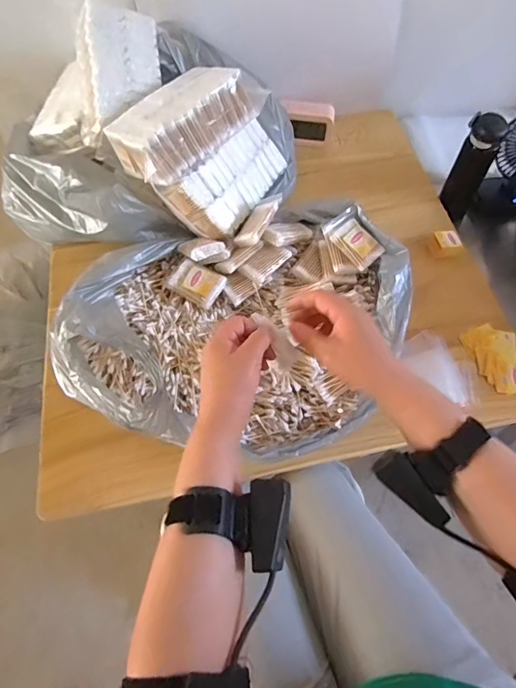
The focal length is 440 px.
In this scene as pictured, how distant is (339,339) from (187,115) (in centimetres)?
39.7

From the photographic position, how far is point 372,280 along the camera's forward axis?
2.230ft

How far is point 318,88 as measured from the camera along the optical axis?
3.139ft

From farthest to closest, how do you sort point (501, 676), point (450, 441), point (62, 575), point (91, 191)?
1. point (62, 575)
2. point (91, 191)
3. point (501, 676)
4. point (450, 441)

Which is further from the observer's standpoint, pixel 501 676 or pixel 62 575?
pixel 62 575

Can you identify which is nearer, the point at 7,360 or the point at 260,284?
the point at 260,284

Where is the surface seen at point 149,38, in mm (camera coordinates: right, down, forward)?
(-175, -495, 696)

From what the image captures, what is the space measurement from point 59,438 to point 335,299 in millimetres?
470

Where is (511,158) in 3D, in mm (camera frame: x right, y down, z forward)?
(518, -378, 875)

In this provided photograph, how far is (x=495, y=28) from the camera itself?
1.329 metres

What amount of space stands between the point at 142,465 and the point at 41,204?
1.459ft

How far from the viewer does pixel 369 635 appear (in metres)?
0.524

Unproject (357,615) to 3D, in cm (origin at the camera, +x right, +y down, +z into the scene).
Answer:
(11.9, 32.2, 53.9)

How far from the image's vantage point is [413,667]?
1.626ft

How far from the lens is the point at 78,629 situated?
3.222ft

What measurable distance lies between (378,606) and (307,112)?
89.3cm

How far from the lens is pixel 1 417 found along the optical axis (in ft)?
3.765

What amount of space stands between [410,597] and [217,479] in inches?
13.05

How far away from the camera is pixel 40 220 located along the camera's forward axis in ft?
2.510

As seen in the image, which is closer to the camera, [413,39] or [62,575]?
[62,575]

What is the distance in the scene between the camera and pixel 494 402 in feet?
2.258

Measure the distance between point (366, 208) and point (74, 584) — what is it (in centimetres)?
106.3

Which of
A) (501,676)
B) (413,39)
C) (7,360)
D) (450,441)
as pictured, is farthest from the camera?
(413,39)
